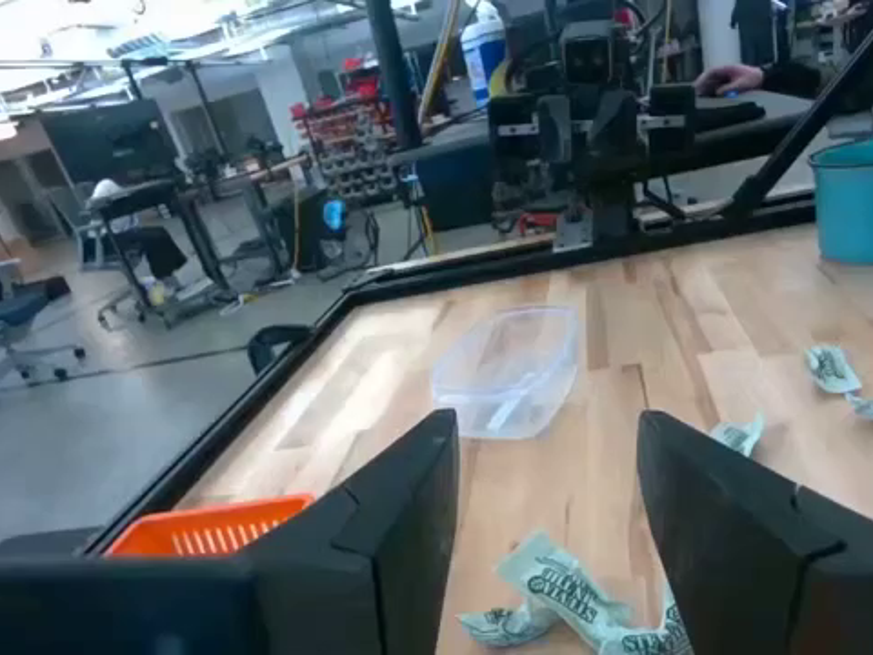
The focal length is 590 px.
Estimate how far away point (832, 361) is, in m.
0.326
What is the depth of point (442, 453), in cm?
8.6
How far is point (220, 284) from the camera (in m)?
3.352
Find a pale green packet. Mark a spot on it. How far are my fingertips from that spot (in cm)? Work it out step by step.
Where the fingertips would meet: pixel (551, 436), depth ≈ 11.0 cm
Pale green packet: pixel (541, 566), depth ≈ 25.5 cm
Forward = object depth - fingertip depth = 25.5 - 11.0 = 14.5 cm
Right of the fingertips ≈ 0.9 cm
Down from the fingertips ≈ 8.2 cm
Straight-line distance = sqrt(forward^2 + right^2 + down^2) = sqrt(14.5^2 + 0.9^2 + 8.2^2) = 16.7 cm
